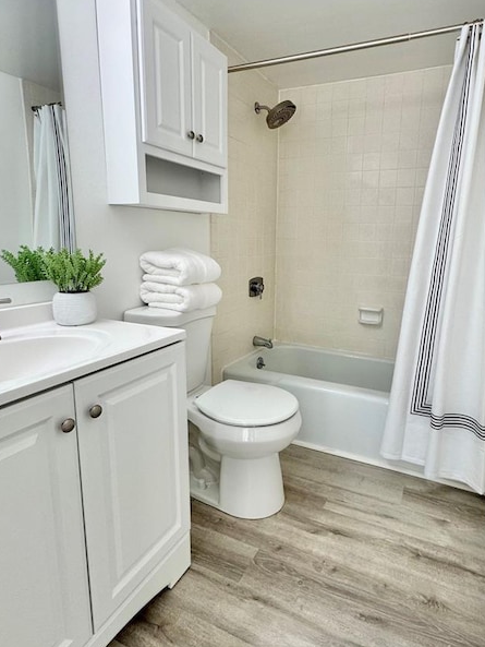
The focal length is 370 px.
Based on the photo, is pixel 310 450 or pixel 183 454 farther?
pixel 310 450

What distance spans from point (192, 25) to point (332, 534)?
93.6 inches

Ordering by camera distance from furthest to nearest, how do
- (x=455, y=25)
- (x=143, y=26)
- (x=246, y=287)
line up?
(x=246, y=287)
(x=455, y=25)
(x=143, y=26)

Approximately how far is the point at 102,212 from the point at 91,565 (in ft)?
3.70

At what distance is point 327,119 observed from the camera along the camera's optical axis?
93.4 inches

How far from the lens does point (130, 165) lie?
4.42ft

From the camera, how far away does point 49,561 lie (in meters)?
0.89

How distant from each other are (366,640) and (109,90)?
199 centimetres

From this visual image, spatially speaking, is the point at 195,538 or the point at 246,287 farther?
the point at 246,287

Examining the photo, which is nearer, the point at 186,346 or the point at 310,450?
the point at 186,346

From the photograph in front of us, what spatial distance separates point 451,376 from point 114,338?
4.52ft

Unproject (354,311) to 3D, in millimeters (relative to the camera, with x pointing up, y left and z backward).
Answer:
(89, -805, -2527)

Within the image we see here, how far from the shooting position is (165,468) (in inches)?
47.4

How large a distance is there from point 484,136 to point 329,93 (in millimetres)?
1294

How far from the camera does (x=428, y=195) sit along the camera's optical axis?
152 cm

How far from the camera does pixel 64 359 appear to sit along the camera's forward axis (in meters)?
1.13

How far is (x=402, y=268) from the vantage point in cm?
232

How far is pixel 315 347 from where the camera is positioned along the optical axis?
2.71 m

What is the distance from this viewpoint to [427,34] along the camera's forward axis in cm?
141

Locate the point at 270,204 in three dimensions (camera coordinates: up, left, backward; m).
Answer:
(0.86, -0.21, -2.58)

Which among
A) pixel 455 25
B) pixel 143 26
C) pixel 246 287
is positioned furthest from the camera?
pixel 246 287

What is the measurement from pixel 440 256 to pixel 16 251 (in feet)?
5.20

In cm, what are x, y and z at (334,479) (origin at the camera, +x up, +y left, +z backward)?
(-78, -47, -185)
